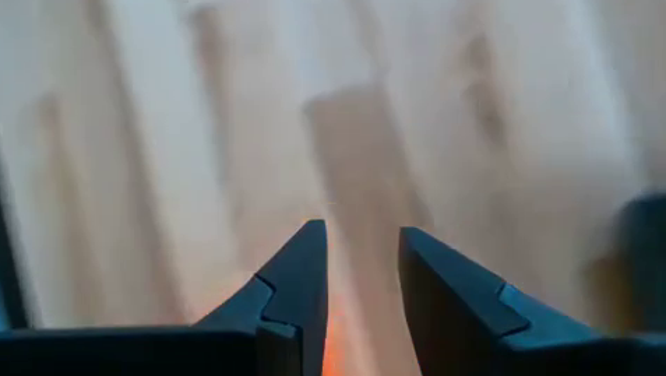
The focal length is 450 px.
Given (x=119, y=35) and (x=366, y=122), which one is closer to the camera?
(x=366, y=122)

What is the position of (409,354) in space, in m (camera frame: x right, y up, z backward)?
(0.035, -0.076, -0.213)

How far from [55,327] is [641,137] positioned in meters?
0.31

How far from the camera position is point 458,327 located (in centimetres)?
7.2

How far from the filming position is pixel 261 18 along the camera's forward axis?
0.22 metres

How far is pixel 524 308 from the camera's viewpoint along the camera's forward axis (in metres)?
0.07

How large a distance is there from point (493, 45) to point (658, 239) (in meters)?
0.10

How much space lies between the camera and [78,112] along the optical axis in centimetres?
24.4

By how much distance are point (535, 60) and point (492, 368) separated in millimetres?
166

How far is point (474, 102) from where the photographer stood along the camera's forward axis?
0.20 metres

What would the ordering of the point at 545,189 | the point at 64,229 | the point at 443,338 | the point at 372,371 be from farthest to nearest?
1. the point at 64,229
2. the point at 372,371
3. the point at 545,189
4. the point at 443,338

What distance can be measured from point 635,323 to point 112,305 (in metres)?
0.25

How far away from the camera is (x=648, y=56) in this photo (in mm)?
183

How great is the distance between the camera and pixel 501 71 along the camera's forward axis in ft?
0.64

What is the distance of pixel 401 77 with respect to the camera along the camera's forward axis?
0.21 meters

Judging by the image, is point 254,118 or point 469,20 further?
point 254,118

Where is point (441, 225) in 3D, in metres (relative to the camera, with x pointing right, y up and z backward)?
(0.049, -0.017, -0.206)

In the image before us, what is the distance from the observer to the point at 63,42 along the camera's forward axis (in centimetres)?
24.4

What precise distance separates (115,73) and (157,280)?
0.11 m

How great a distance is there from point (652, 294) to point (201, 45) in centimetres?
23.2

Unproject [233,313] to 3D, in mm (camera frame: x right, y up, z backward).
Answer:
(-14, -17, -64)

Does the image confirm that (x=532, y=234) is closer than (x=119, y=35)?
Yes

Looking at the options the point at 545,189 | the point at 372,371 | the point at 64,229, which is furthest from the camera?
the point at 64,229
